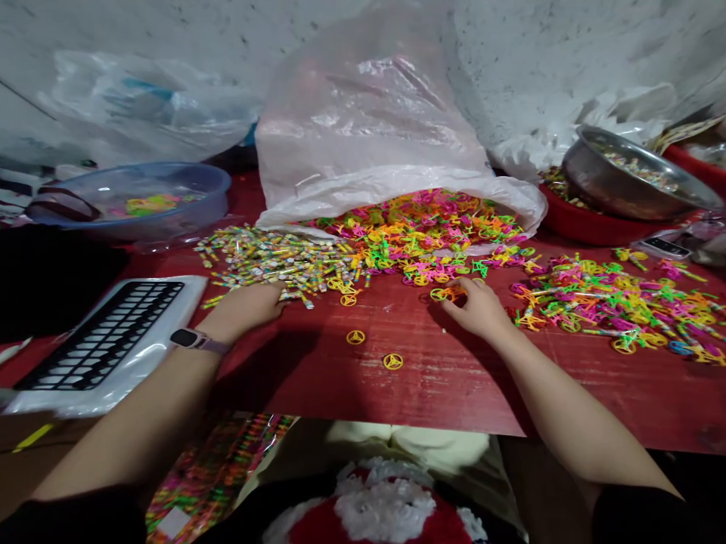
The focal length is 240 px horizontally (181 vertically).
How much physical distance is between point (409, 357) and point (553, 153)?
89.1cm

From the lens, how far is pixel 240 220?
721 millimetres

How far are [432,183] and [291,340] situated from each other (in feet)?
1.376

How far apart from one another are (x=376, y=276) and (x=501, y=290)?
0.268m

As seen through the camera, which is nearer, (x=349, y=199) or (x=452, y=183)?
(x=452, y=183)

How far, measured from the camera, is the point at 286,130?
0.595 metres

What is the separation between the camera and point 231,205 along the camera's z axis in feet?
2.763

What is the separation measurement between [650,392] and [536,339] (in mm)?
179

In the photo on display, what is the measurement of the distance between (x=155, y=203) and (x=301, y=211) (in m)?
0.562

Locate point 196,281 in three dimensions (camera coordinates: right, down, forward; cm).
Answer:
(-31.7, 2.6, 53.9)

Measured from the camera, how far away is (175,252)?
653mm

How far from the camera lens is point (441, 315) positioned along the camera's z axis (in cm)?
42.1

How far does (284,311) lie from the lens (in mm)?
484

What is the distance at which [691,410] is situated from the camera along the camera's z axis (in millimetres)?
265

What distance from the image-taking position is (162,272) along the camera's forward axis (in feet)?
2.080

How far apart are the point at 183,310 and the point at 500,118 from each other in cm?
124.6

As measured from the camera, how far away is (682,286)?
0.398 meters

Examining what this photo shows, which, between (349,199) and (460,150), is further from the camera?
(460,150)

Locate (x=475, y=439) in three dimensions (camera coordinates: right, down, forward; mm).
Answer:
(186, 365, 362)

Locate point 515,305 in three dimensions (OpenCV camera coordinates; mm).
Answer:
(304, 89, 424)
